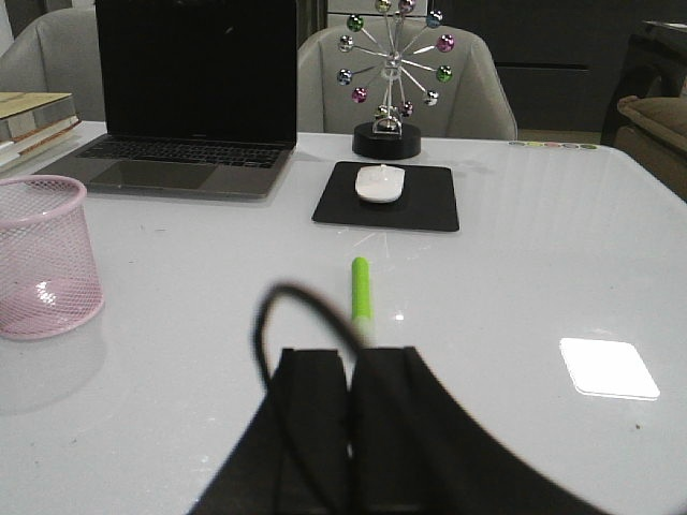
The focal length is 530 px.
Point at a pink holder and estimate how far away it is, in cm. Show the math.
Location: (50, 292)
Edge pixels: (51, 176), (51, 335)
Span in pixels = 335 - 176 = 159 px
Real span ≈ 12.6 cm
Depth = focal length × real span / span in pixels = 530 × 12.6 / 159 = 42.0 cm
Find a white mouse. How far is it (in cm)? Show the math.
Location: (380, 181)
Edge pixels: (355, 183), (403, 183)
Span in pixels = 403 - 355 = 48 px
Real span ≈ 5.7 cm
Depth = focal length × real span / span in pixels = 530 × 5.7 / 48 = 62.9 cm
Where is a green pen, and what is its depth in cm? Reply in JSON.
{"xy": [361, 267], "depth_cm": 47.3}
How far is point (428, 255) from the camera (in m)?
0.53
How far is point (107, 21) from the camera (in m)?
0.78
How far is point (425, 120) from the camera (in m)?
1.03
